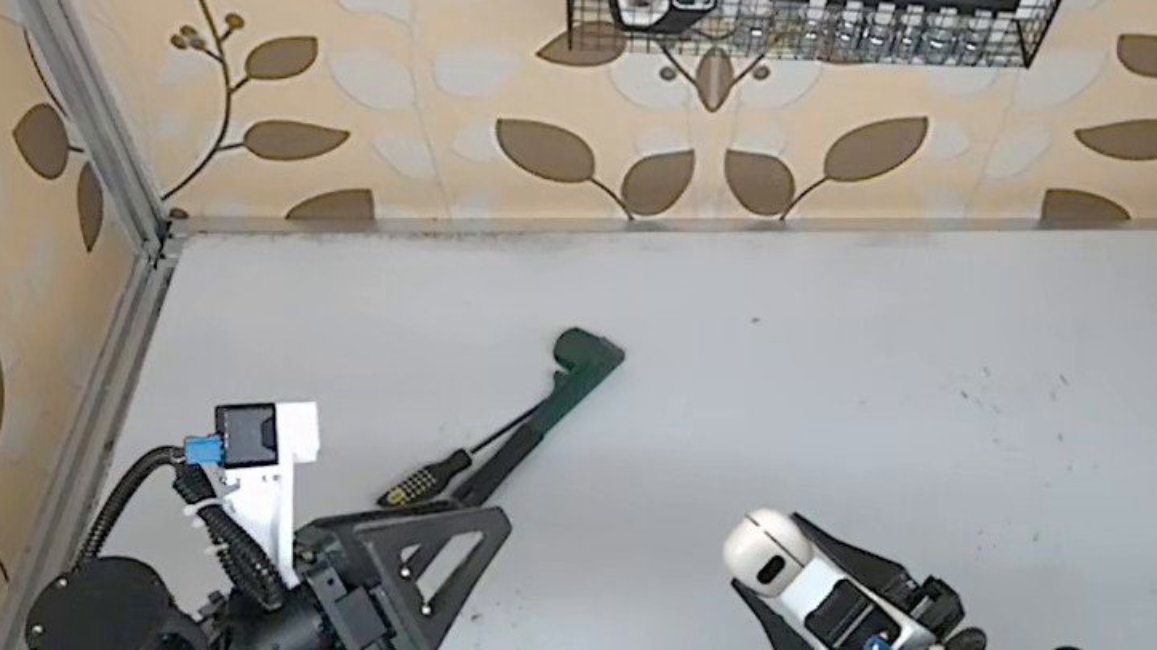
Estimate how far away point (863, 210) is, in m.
1.24
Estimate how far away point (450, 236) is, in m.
1.23
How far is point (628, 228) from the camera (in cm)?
126.5
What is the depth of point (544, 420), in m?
1.07
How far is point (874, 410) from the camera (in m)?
1.09
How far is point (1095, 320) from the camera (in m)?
1.16
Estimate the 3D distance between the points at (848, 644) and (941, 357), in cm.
63.6
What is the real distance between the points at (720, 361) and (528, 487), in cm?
22.0
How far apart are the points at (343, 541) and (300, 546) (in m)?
0.03
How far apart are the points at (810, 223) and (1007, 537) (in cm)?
41.3
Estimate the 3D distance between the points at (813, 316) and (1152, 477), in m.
0.34
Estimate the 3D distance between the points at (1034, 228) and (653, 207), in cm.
40.1
